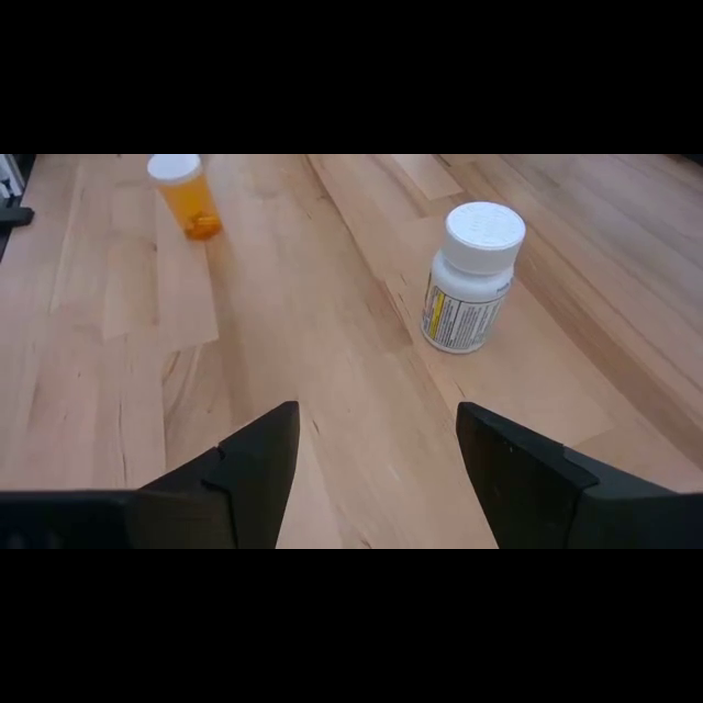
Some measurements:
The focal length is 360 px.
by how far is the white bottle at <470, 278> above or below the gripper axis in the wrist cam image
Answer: 2.5 centimetres up.
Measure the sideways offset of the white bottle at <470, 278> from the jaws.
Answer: 5.9 centimetres to the right.
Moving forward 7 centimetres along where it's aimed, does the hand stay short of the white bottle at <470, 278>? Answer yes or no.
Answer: Yes.
